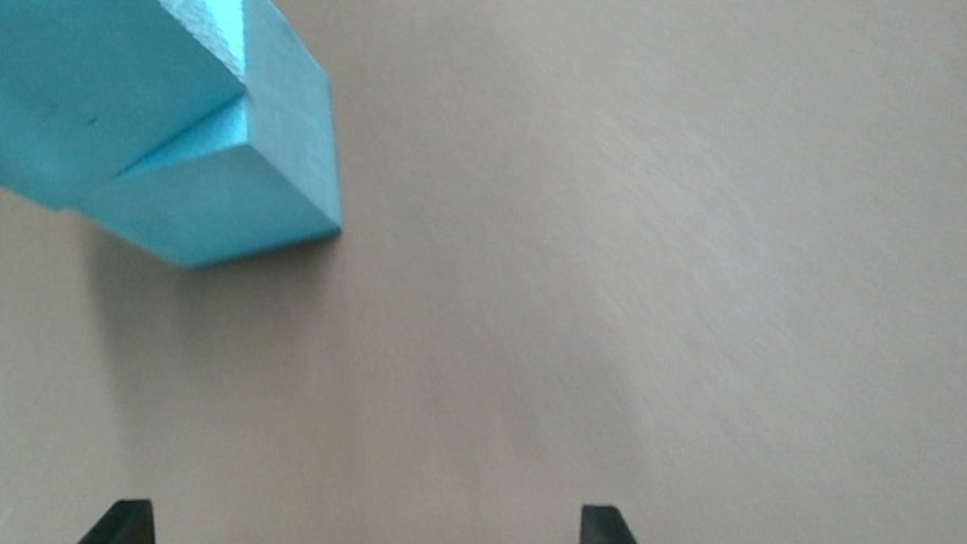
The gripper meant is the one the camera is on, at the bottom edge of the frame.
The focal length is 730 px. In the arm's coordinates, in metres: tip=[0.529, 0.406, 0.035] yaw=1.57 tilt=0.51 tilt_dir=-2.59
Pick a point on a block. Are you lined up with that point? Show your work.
Block: at (244, 184)
Where the gripper would land: (427, 514)
Error right in the image ≈ -0.040 m
Error up in the image ≈ 0.090 m
Image right, in the arm's axes = (cos(yaw), sin(yaw)) = (cos(1.57), sin(1.57)) = (0.001, 1.000)
Image up, in the arm's axes = (-sin(yaw), cos(yaw)) = (-1.000, 0.001)
Move = error right × image right + error up × image up = -0.040 × (0.001, 1.000) + 0.090 × (-1.000, 0.001) = (-0.090, -0.040) m
New position = tip + move = (0.529, 0.406) + (-0.090, -0.040) = (0.439, 0.366) m
Length of the move = √((-0.090)² + (-0.040)²) = 0.098 m
Lined up (within 0.02 m)? 0.098 ≥ 0.02, so no
